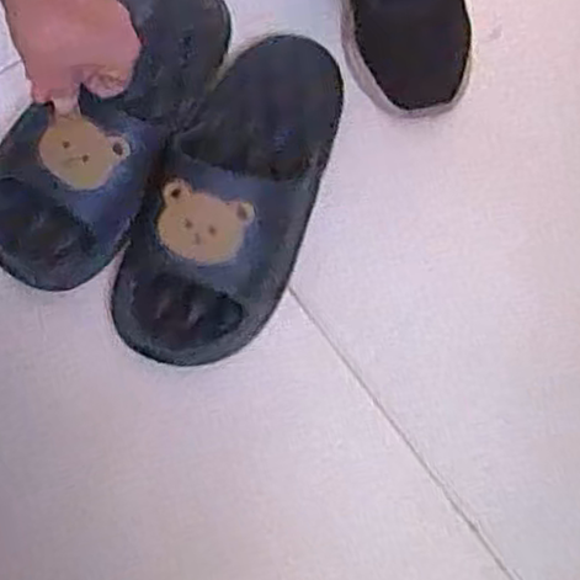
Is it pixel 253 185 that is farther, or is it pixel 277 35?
pixel 277 35

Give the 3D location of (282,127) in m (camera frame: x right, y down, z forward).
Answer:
(-0.007, -0.134, 0.712)

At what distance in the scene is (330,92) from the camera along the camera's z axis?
28.46 inches

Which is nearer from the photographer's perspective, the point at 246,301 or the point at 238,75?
the point at 246,301

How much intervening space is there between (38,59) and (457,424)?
410 mm

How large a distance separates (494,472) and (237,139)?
326 millimetres

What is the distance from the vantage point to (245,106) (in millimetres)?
717

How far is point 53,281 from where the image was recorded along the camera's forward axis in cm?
64.2

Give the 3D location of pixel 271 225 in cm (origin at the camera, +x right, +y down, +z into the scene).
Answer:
(-1.5, -4.9, 66.4)

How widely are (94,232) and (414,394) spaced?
0.276 m

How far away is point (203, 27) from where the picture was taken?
72.4 cm

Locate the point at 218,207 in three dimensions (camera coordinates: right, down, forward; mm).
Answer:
(-52, -59, 622)

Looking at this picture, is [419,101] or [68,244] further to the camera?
[419,101]

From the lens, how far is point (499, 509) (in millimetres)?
661

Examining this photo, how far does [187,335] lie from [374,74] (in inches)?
10.45

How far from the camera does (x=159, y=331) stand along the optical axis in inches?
25.55

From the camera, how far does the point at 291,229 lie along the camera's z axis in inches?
26.64

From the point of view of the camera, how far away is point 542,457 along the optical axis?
693 mm

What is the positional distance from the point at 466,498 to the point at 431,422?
6.0 cm

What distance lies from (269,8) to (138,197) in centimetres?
21.6

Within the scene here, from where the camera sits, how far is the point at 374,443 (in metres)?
0.661
